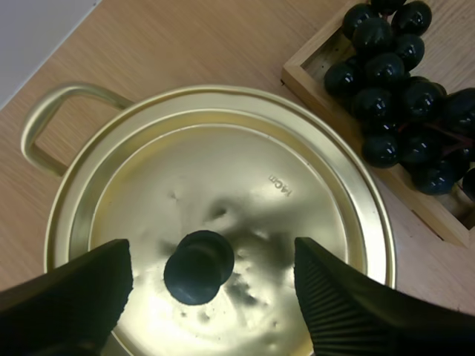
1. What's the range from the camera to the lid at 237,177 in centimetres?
14.3 centimeters
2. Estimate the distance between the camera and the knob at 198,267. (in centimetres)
11.3 centimeters
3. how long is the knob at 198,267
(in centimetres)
3.4 centimeters
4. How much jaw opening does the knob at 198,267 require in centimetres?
2.4 centimeters
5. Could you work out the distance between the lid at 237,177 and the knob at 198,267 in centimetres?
4.8 centimeters
